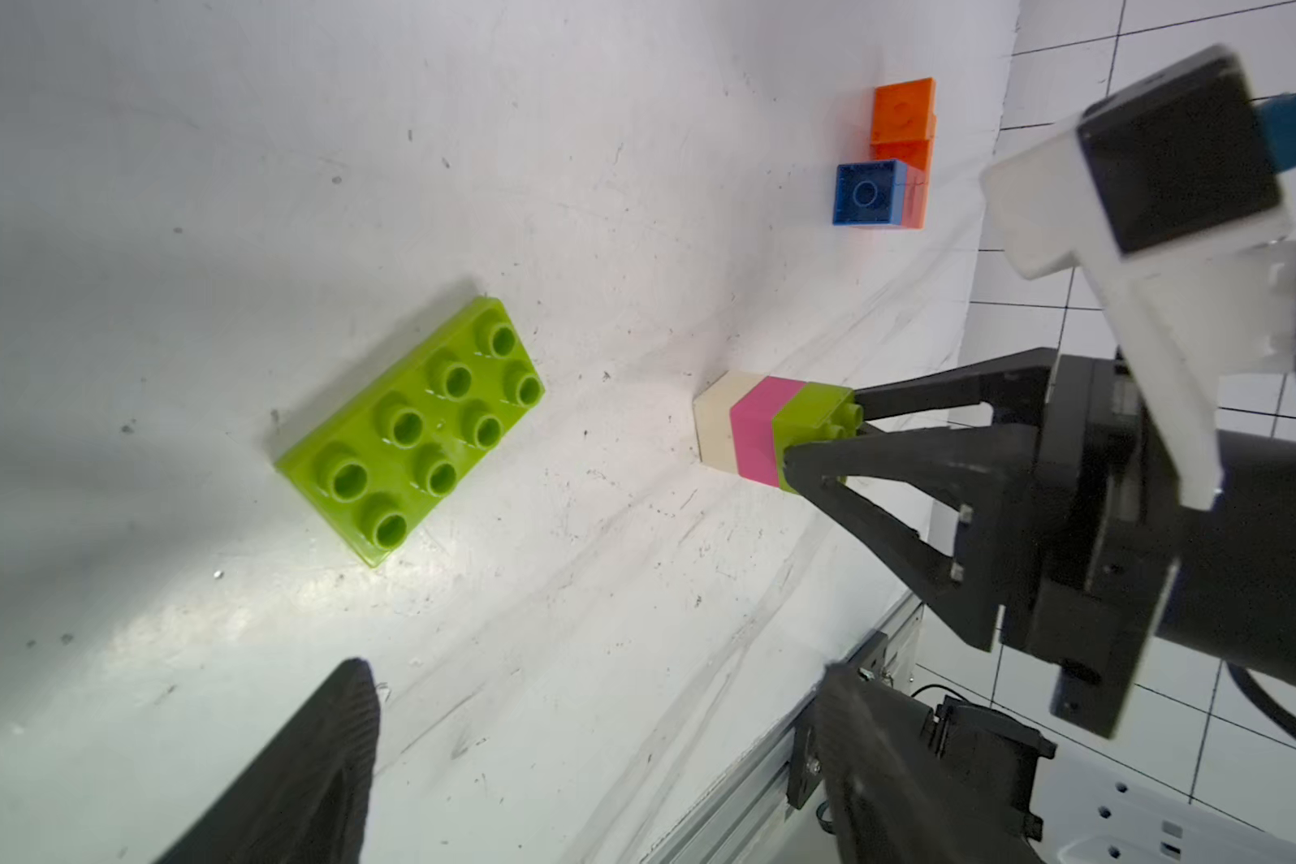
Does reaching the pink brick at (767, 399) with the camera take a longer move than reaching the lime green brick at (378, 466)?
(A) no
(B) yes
B
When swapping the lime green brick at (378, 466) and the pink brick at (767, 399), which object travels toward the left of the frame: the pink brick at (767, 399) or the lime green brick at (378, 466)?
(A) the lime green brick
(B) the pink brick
B
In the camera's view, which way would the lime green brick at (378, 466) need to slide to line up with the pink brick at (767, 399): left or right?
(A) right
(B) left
A
